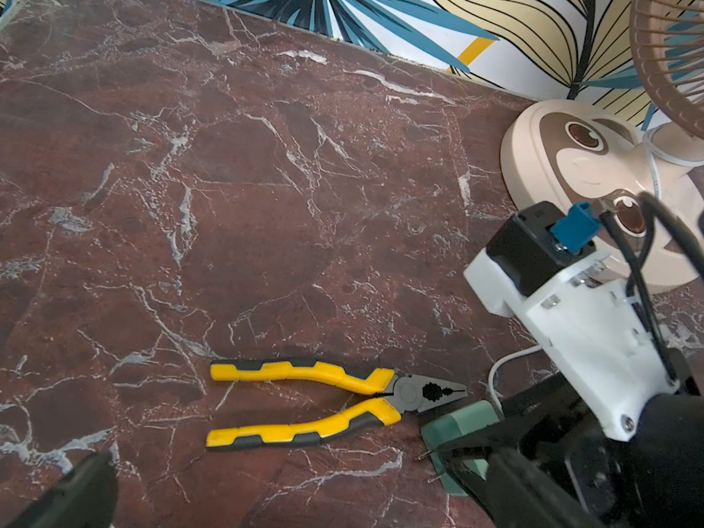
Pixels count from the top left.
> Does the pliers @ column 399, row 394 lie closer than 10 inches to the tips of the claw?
Yes.
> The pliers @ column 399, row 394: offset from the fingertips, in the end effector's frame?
Right: 2.6 inches; down: 4.4 inches; forward: 5.1 inches.
